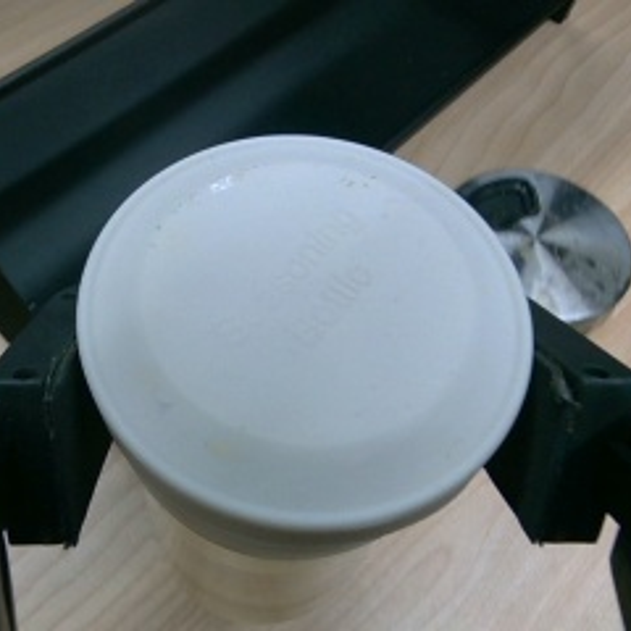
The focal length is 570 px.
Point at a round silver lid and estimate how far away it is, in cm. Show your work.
Location: (561, 235)
Opposite edges: (514, 172), (609, 311)
Size in the image = √((609 − 514)² + (311 − 172)²) = 168 px
Physical size ≈ 5.3 cm
Depth = focal length × physical size / size in the image = 570 × 5.3 / 168 = 18.0 cm
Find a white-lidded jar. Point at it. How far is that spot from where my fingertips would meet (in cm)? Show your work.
Where the fingertips would meet: pixel (288, 353), depth ≈ 11.4 cm
White-lidded jar: pixel (306, 340), depth ≈ 7.8 cm
Forward = object depth − fingertip depth = 7.8 − 11.4 = -3.6 cm
Right of the fingertips ≈ -0.1 cm
Down from the fingertips ≈ -0.4 cm
Total distance = √(forward² + right² + down²) = √((-3.6)² + (-0.1)² + (-0.4)²) = 3.6 cm
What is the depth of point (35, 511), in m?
0.08
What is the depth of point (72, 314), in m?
0.09
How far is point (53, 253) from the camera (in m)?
0.29
